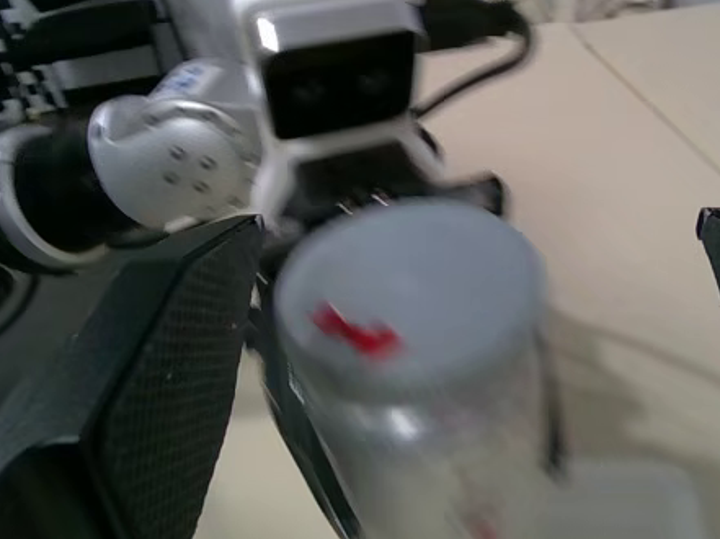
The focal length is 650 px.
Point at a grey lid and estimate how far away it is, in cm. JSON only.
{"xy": [441, 273], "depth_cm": 11.6}
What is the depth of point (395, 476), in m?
0.107
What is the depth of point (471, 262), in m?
0.118
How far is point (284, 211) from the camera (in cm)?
18.9
